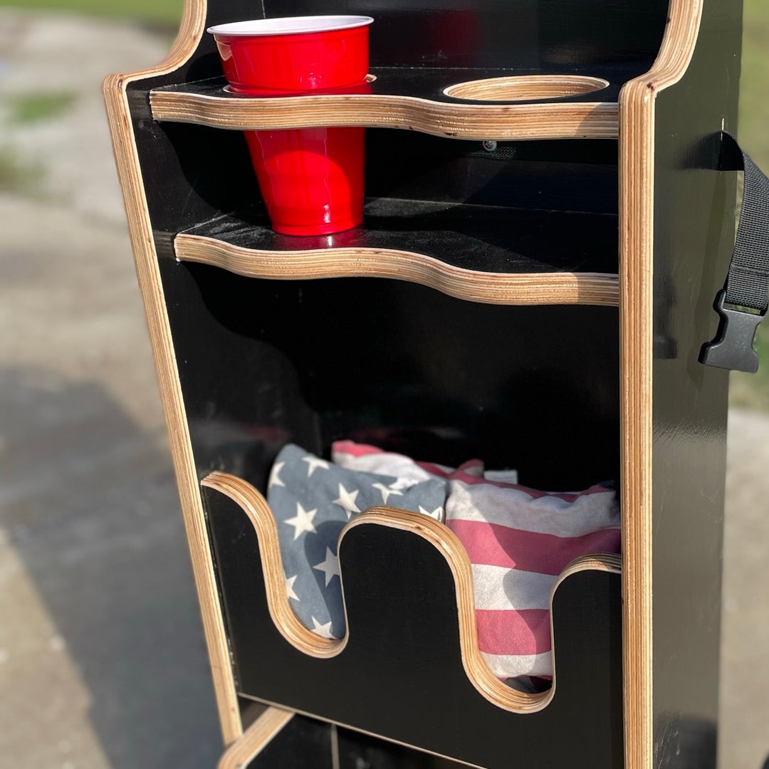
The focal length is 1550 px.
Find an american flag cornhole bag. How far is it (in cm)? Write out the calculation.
Position in the image: (525, 560)
Edges: (501, 678), (540, 491)
Size in the image = sqrt((540 - 501)^2 + (678 - 491)^2) = 191 px
Actual size ≈ 11.9 cm
Distance from the camera = focal length * actual size / size in the image = 1550 * 11.9 / 191 = 96.6 cm
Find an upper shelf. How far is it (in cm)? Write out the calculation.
Position in the image: (423, 103)
Edges: (151, 107), (616, 103)
Size in the image = sqrt((616 - 151)^2 + (107 - 103)^2) = 465 px
Actual size ≈ 25.7 cm
Distance from the camera = focal length * actual size / size in the image = 1550 * 25.7 / 465 = 85.7 cm
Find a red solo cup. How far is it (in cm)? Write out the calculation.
Position in the image: (294, 54)
Edges: (218, 54), (367, 51)
Size in the image = sqrt((367 - 218)^2 + (54 - 51)^2) = 149 px
Actual size ≈ 8.4 cm
Distance from the camera = focal length * actual size / size in the image = 1550 * 8.4 / 149 = 87.4 cm
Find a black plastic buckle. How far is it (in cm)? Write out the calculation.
Position in the image: (733, 339)
Edges: (723, 288), (730, 368)
Size in the image = sqrt((730 - 723)^2 + (368 - 288)^2) = 80 px
Actual size ≈ 4.6 cm
Distance from the camera = focal length * actual size / size in the image = 1550 * 4.6 / 80 = 89.1 cm
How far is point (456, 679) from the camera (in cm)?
94.9
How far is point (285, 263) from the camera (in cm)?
89.5
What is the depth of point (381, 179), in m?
1.012
